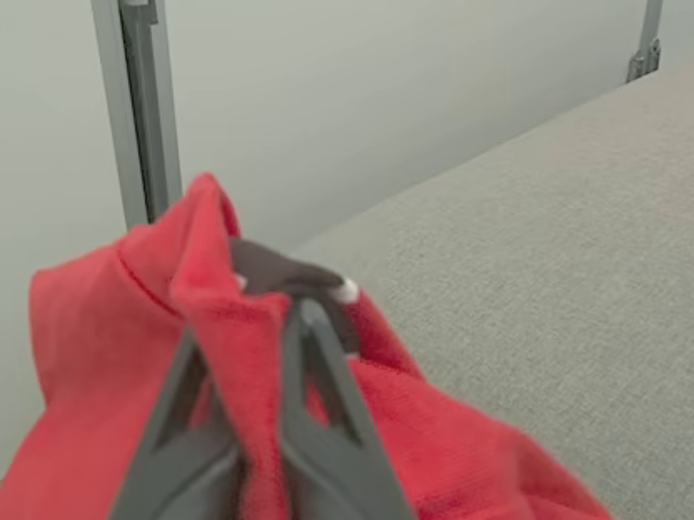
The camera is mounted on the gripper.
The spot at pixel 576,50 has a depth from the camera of 134 cm.
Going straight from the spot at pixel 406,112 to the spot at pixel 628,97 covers 29 cm.
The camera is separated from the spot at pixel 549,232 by 58 cm.
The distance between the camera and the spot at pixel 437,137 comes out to 113 cm.
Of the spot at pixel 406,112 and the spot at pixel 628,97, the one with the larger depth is the spot at pixel 406,112.
